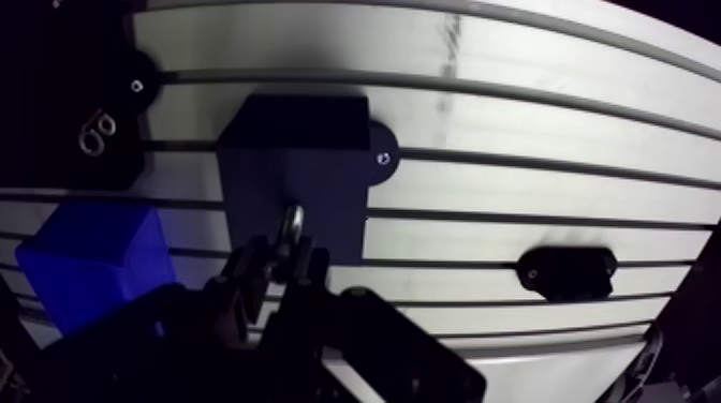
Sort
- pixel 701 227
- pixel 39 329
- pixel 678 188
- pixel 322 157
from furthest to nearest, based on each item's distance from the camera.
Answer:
pixel 39 329
pixel 701 227
pixel 678 188
pixel 322 157

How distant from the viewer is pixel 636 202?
0.956 ft

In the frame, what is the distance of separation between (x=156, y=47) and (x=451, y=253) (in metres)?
0.263

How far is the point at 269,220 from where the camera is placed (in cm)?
21.2

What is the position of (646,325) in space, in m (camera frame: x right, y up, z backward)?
(0.361, -0.141, -0.405)

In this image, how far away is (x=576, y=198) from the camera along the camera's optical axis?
290 millimetres

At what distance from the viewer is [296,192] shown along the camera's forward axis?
20.3 cm

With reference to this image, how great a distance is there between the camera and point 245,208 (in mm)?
208

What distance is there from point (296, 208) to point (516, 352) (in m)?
0.329

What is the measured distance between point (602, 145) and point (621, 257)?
137mm

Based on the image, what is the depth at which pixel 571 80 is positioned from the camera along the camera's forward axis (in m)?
0.233

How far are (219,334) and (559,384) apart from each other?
48.7 cm

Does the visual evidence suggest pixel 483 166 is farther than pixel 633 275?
No

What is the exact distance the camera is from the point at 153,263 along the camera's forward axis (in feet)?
0.944

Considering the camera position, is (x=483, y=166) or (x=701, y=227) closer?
(x=483, y=166)

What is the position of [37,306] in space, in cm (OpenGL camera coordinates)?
(-39.1, -11.5, -38.2)

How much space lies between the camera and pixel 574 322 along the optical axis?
38.7 cm

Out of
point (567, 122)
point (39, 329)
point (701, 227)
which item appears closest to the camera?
point (567, 122)

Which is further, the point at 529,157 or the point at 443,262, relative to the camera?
the point at 443,262

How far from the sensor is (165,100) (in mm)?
243

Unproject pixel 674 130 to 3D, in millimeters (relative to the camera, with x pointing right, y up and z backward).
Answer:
(253, 66, -250)

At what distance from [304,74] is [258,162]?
0.080 m

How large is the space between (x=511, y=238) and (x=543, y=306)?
108mm
